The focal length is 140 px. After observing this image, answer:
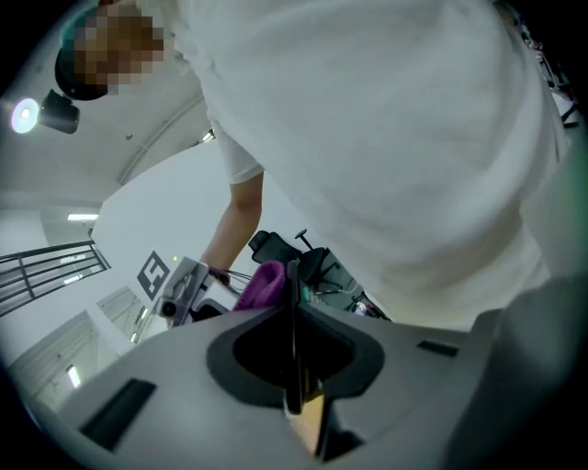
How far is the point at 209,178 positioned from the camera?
5.745 ft

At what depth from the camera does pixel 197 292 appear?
0.506 feet

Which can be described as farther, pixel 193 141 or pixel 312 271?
pixel 193 141

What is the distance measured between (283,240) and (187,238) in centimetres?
138.6

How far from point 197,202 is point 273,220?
1.12 metres

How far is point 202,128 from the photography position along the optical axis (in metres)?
4.11

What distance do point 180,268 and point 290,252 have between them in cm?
172.6

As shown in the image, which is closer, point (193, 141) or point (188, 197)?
point (188, 197)

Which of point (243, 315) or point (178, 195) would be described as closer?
point (243, 315)

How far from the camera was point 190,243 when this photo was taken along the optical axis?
1725 millimetres

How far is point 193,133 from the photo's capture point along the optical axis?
12.918ft

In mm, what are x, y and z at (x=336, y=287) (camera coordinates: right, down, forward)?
(580, 692, 1662)

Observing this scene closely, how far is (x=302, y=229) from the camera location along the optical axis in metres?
2.00

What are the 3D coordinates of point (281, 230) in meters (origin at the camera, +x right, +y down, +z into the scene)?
(-0.142, -0.045, 1.978)

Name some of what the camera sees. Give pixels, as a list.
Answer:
- calculator (294,353)

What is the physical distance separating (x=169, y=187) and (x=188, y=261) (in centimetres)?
231.1

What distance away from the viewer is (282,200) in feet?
6.56

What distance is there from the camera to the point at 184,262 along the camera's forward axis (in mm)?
155
